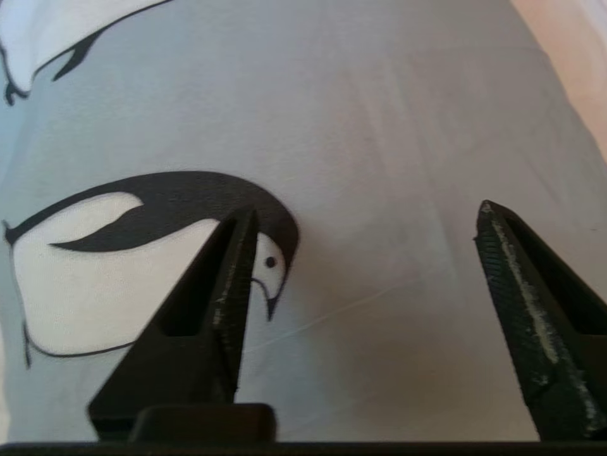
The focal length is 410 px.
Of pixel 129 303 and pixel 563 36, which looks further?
pixel 563 36

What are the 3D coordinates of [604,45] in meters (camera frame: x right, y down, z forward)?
(0.282, -0.171, 0.355)

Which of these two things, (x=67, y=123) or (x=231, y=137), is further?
(x=67, y=123)

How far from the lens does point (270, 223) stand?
0.130 meters

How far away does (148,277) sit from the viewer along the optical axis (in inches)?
5.59

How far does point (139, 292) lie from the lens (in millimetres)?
142

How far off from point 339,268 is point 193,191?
5.8cm

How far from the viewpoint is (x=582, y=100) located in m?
0.336

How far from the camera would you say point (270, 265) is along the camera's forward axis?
0.413ft

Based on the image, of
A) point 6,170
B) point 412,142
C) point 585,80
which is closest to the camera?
point 412,142

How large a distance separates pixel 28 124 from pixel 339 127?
13.5cm

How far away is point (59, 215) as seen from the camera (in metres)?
0.160

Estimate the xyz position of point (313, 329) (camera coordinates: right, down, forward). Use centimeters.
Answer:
(0.3, 2.9, 11.8)

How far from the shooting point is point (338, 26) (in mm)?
143

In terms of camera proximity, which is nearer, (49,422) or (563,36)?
(49,422)

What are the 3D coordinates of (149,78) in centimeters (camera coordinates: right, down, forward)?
(-5.6, -5.5, 15.4)

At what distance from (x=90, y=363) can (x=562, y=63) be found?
41.4 centimetres

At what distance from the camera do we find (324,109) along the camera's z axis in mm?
137

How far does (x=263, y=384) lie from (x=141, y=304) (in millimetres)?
53

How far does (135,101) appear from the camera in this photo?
0.155 m

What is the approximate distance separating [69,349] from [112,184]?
0.060 meters

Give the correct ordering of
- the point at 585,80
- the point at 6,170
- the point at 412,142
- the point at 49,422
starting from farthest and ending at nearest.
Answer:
1. the point at 585,80
2. the point at 6,170
3. the point at 49,422
4. the point at 412,142

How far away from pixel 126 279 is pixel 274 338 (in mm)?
60
